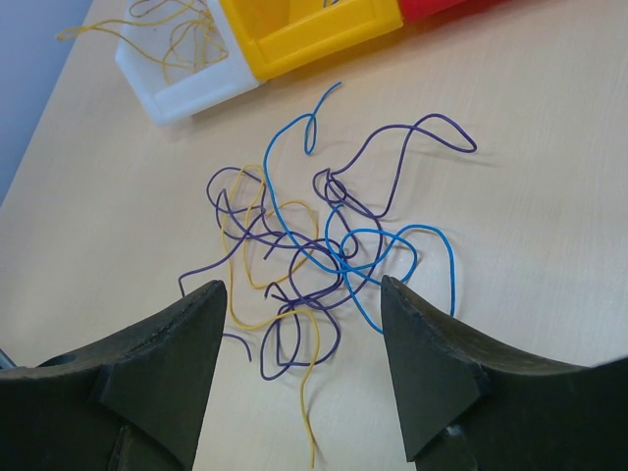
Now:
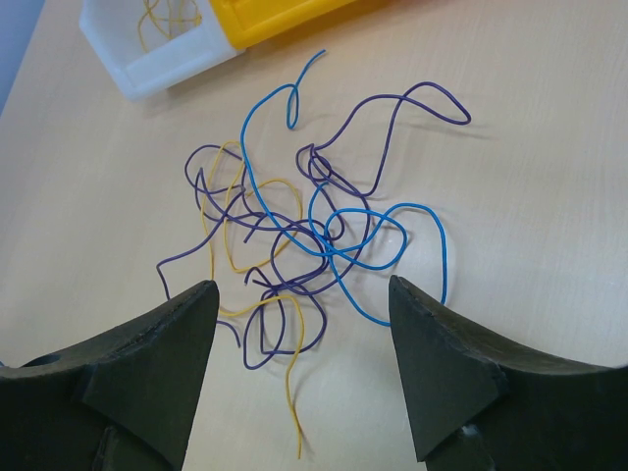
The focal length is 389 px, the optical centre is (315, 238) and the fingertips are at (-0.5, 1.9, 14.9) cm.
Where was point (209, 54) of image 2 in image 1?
[233, 85]
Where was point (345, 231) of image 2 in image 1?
[359, 250]
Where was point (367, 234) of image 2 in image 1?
[380, 252]
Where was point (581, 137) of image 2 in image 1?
[580, 166]
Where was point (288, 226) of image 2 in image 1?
[306, 244]
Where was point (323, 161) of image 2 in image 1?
[338, 184]
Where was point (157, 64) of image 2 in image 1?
[184, 94]
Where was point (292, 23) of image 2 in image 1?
[312, 58]
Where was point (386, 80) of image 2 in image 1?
[398, 111]
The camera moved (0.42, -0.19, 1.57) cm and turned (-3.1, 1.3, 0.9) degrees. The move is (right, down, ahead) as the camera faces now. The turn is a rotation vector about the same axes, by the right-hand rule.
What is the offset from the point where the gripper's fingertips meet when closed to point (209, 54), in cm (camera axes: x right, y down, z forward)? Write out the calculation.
In image 1: (233, 85)
Lens distortion: small, but the parallax is too slight for a reliable depth
Depth ≈ 28.9 cm
Right of the camera ≈ -8.0 cm
Down from the camera ≈ -13.8 cm
From the fingertips = (right, down, depth) − fingertips = (-8.0, -13.8, 28.9) − (-0.5, 1.9, 14.9) = (-7.5, -15.7, 14.0) cm
Would closing now pinch that exact spot? no
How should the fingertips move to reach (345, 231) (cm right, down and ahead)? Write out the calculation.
In image 1: (359, 250)
Lens distortion: small
Without the rotation = (359, 250) rotated by (3.1, -1.3, -0.9) degrees = (350, 228)
Parallax in x = 350 − 345 = 5 px, too small to triangulate
Depth ≈ 23.7 cm
Right of the camera = (x − centre x) × depth ÷ focal length = (345 − 315) × 23.7 ÷ 389 = 1.8 cm
Down from the camera = (y − centre y) × depth ÷ focal length = (231 − 238) × 23.7 ÷ 389 = -0.4 cm
From the fingertips = (right, down, depth) − fingertips = (1.8, -0.4, 23.7) − (-0.5, 1.9, 14.9) = (2.3, -2.3, 8.8) cm
Would closing now pinch that exact spot? no
